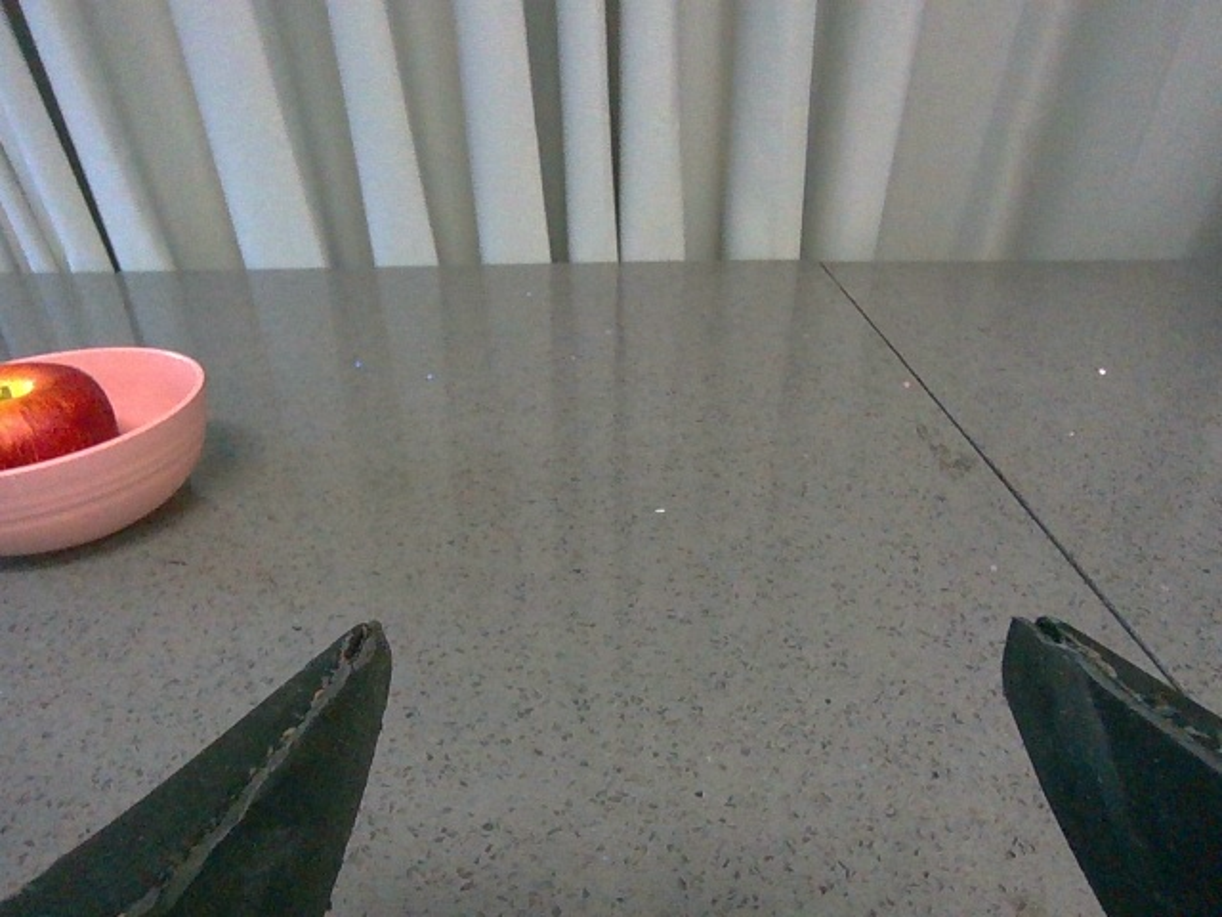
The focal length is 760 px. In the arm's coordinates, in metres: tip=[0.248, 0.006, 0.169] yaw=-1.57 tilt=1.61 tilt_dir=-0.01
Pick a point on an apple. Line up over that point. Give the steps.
Apple: at (58, 411)
Spot straight below the gripper: below the picture
Gap right in the picture ≈ -0.251 m
Gap up in the picture ≈ 0.222 m
Picture right, in the arm's axes = (cos(yaw), sin(yaw)) = (cos(-1.57), sin(-1.57)) = (0.001, -1.000)
Picture up, in the arm's axes = (-sin(yaw), cos(yaw)) = (1.000, 0.001)
Move = gap right × picture right + gap up × picture up = -0.251 × (0.001, -1.000) + 0.222 × (1.000, 0.001) = (0.222, 0.251) m
New position = tip + move = (0.248, 0.006) + (0.222, 0.251) = (0.470, 0.257) m
Distance to move = √(0.222² + 0.251²) = 0.335 m
Lined up before moving (within 0.02 m)? 0.335 ≥ 0.02, so no
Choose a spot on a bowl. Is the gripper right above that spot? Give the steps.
Bowl: at (65, 501)
Spot straight below the gripper: below the picture
Gap right in the picture ≈ -0.225 m
Gap up in the picture ≈ 0.178 m
Picture right, in the arm's axes = (cos(yaw), sin(yaw)) = (cos(-1.57), sin(-1.57)) = (0.001, -1.000)
Picture up, in the arm's axes = (-sin(yaw), cos(yaw)) = (1.000, 0.001)
Move = gap right × picture right + gap up × picture up = -0.225 × (0.001, -1.000) + 0.178 × (1.000, 0.001) = (0.178, 0.225) m
New position = tip + move = (0.248, 0.006) + (0.178, 0.225) = (0.426, 0.231) m
Distance to move = √(0.178² + 0.225²) = 0.287 m
Lined up (within 0.02 m)? 0.287 ≥ 0.02, so no
